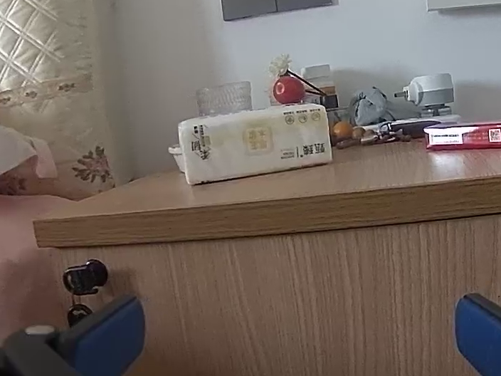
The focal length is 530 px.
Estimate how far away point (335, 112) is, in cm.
71.4
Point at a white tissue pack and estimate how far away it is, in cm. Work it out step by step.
Location: (270, 140)
Edges: (182, 152), (329, 131)
Size in the image = √((329 − 182)² + (152 − 131)²) = 148 px
Real size ≈ 13.3 cm
Distance = focal length × real size ÷ size in the image = 530 × 13.3 ÷ 148 = 47.6 cm
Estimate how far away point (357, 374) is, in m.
0.38
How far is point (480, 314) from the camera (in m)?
0.12
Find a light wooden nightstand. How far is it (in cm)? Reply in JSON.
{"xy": [297, 298], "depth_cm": 37.4}
